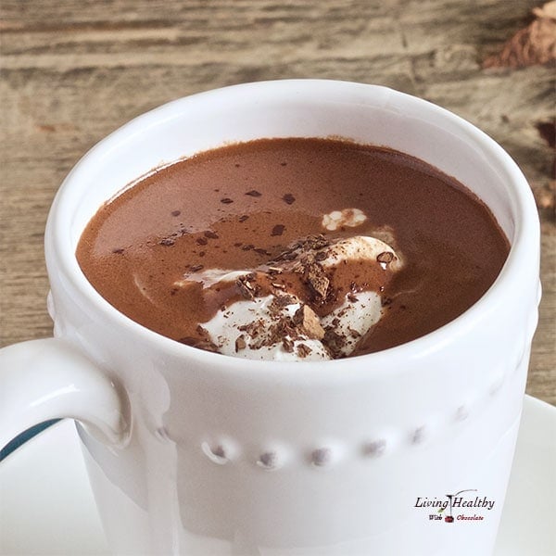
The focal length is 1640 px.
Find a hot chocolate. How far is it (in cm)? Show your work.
Pixel: (292, 249)
Endpoints: (77, 253), (507, 246)
Apparent size = √((507 - 77)² + (253 - 246)²) = 430 px
True size ≈ 7.7 cm
Depth = focal length × true size / apparent size = 1640 × 7.7 / 430 = 29.4 cm
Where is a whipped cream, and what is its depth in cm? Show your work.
Pixel: (300, 300)
Endpoints: (200, 330), (400, 267)
Apparent size = √((400 - 200)² + (330 - 267)²) = 210 px
True size ≈ 3.6 cm
Depth = focal length × true size / apparent size = 1640 × 3.6 / 210 = 28.1 cm
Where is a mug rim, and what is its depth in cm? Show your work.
Pixel: (296, 368)
Endpoints: (44, 234), (537, 242)
Apparent size = √((537 - 44)² + (242 - 234)²) = 493 px
True size ≈ 8.2 cm
Depth = focal length × true size / apparent size = 1640 × 8.2 / 493 = 27.3 cm
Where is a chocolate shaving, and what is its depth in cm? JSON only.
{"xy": [317, 280], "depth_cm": 28.4}
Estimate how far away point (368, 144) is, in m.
0.32
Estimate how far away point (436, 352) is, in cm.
25.7
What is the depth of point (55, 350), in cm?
26.5
